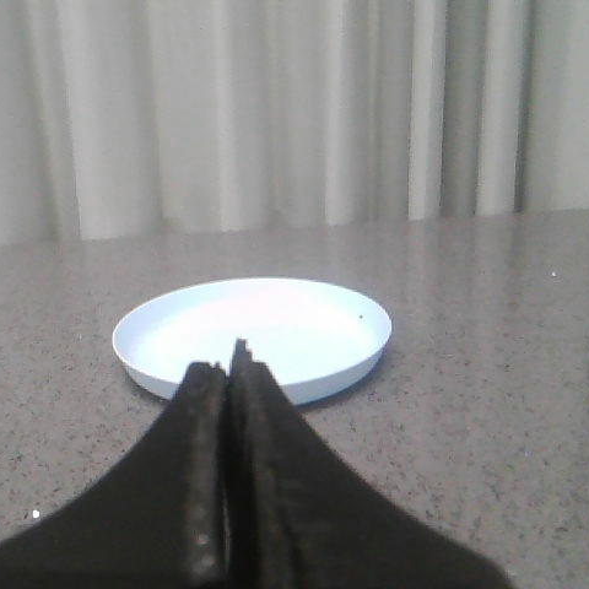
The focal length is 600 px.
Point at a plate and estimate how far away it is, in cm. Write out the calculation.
Position in the image: (320, 334)
Edges: (113, 333), (384, 344)
Size in pixels = √((384 − 113)² + (344 − 333)²) = 271 px
Real size ≈ 17.8 cm
Distance = focal length × real size ÷ size in pixels = 600 × 17.8 ÷ 271 = 39.4 cm
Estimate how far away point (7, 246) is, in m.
0.772
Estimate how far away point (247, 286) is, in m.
0.494
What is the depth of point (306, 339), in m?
0.426
